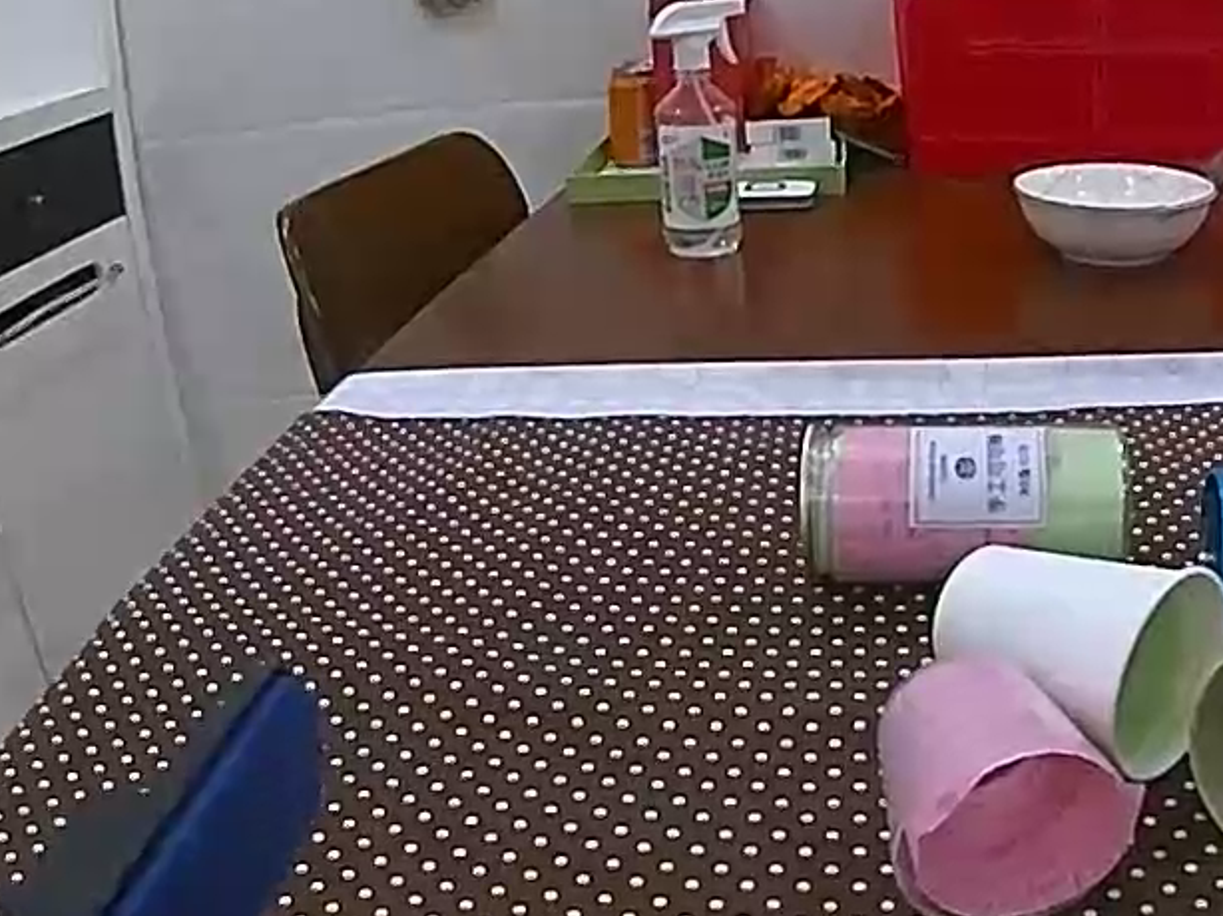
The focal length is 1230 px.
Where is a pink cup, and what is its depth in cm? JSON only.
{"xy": [1016, 815], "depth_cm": 32.1}
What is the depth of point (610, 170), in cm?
127.8
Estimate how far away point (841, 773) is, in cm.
39.9
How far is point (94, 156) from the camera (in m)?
1.480
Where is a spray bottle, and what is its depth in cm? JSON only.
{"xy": [694, 122], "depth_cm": 101.3}
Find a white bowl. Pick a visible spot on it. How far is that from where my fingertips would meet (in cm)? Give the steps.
Where the fingertips would meet: pixel (773, 656), depth ≈ 13.1 cm
White bowl: pixel (1104, 214), depth ≈ 92.1 cm
Ahead = object depth − fingertip depth = 92.1 − 13.1 = 79.0 cm
Right of the fingertips ≈ 25.4 cm
Down from the fingertips ≈ -13.0 cm
Total distance = √(ahead² + right² + down²) = √(79.0² + 25.4² + (-13.0)²) = 84.0 cm
